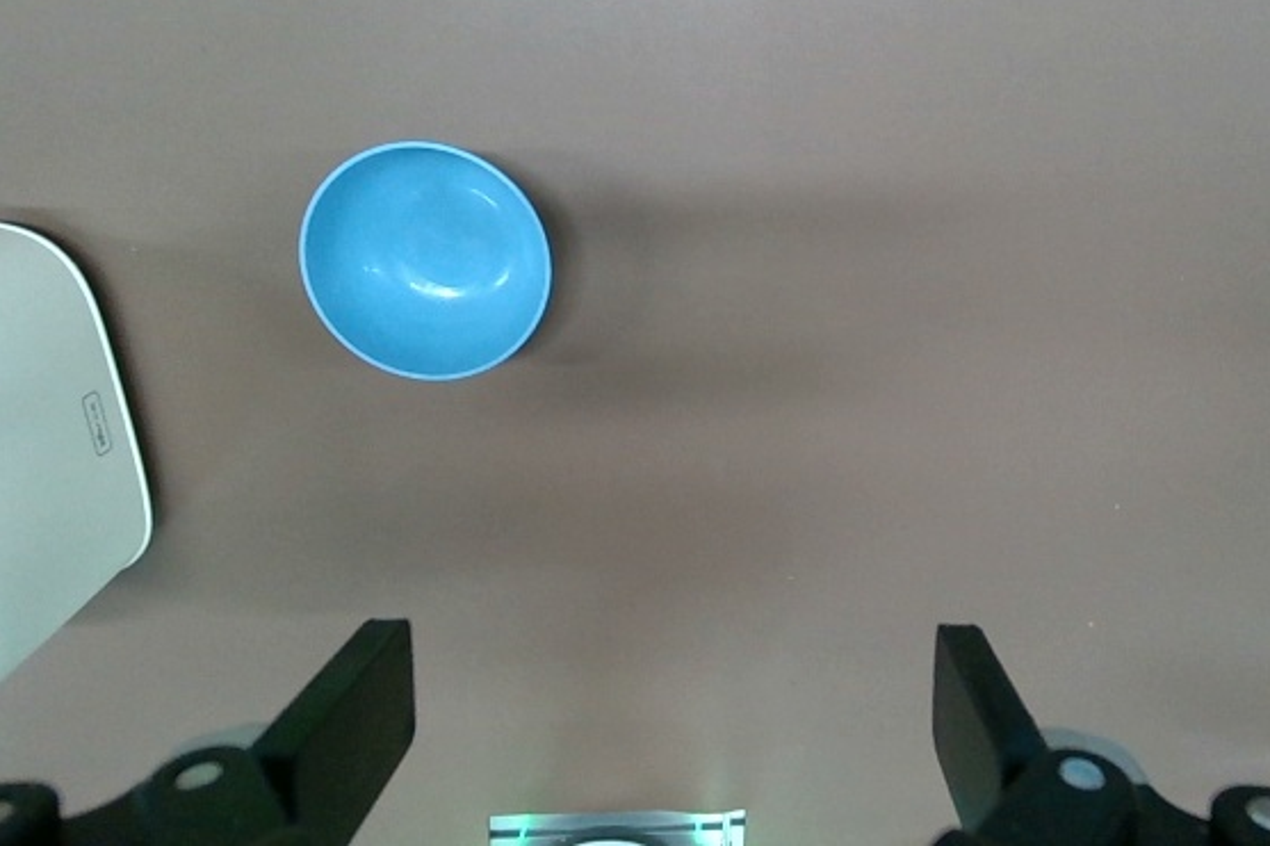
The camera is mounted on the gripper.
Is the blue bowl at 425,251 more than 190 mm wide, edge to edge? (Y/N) N
